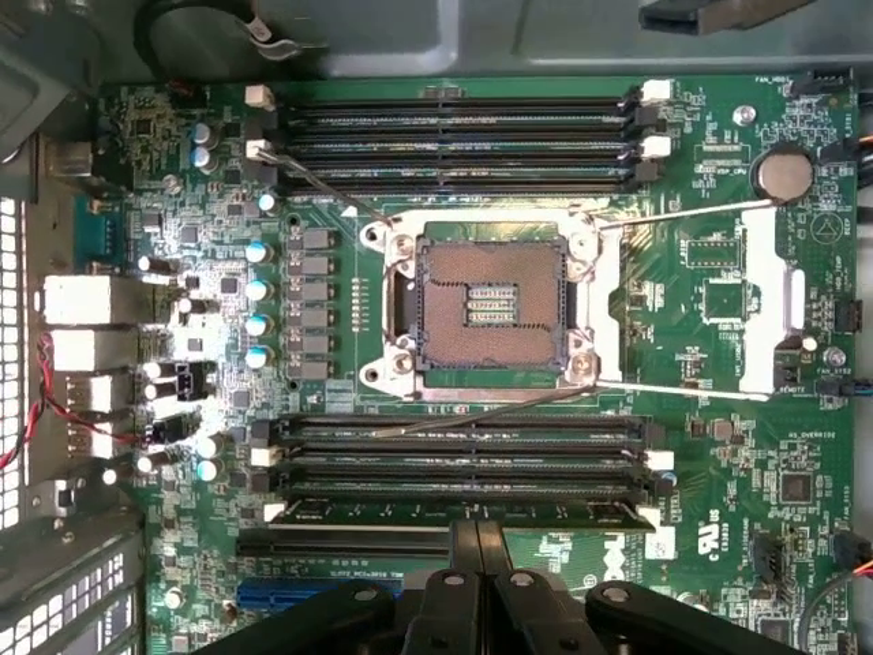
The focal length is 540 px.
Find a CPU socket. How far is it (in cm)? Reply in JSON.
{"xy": [489, 302], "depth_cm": 21.4}
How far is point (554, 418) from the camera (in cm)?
21.3
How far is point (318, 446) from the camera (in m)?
0.215
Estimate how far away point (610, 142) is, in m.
0.210
